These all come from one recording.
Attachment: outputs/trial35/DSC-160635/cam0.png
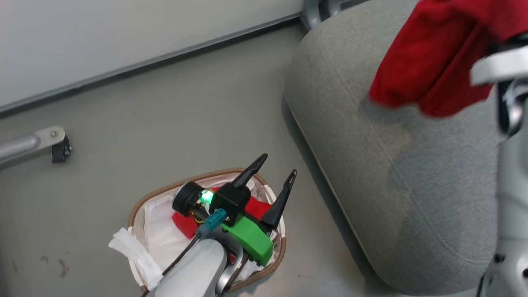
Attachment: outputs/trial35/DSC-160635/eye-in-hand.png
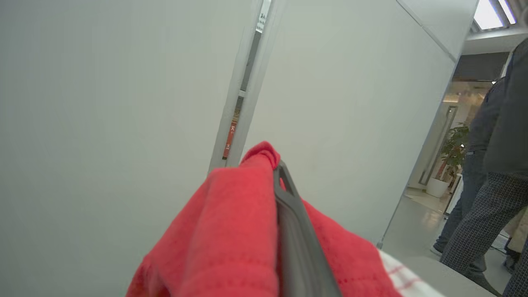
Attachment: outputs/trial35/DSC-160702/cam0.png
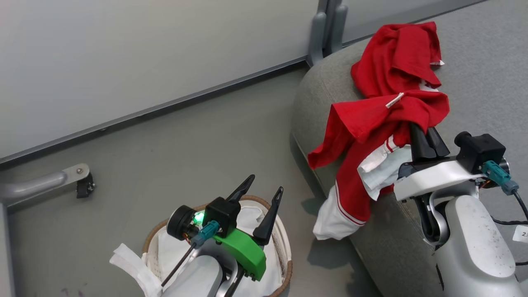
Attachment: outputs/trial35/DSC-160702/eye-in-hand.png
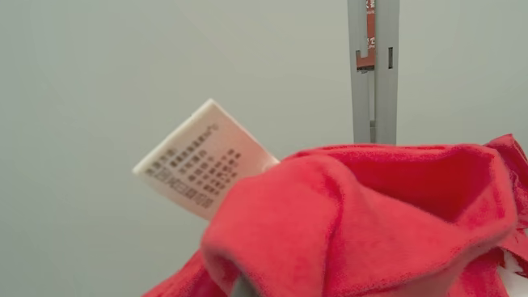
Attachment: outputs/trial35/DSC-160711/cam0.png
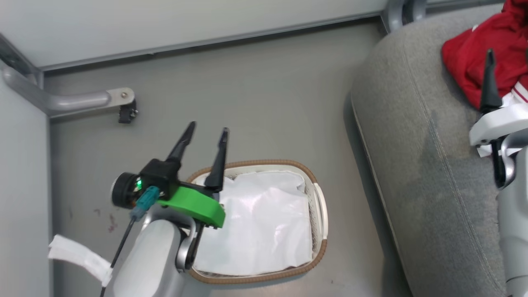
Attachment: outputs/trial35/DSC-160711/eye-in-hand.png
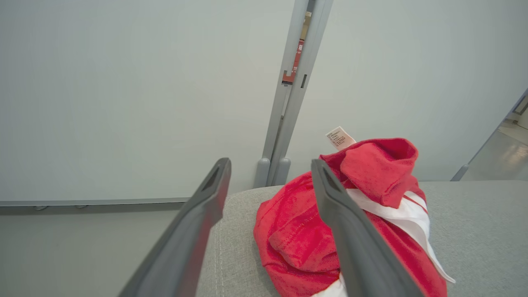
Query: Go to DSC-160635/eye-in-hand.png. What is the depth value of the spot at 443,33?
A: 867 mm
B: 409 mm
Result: A
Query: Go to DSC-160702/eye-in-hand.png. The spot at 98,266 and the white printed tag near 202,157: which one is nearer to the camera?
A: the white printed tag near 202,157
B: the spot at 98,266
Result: A
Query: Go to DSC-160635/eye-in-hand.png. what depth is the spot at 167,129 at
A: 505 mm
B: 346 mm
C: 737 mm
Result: A
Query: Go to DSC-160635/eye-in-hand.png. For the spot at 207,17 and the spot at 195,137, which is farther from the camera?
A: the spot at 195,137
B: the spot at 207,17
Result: A
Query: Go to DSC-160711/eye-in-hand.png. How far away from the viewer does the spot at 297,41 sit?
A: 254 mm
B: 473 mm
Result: B
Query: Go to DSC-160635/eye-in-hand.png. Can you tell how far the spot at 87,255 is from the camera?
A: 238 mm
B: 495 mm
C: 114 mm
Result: B
